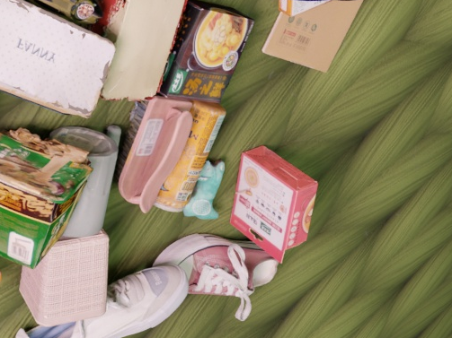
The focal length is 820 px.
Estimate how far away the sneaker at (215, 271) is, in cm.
120.6
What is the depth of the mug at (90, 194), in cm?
95.8
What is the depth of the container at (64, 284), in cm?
98.8
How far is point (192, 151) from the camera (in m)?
1.018
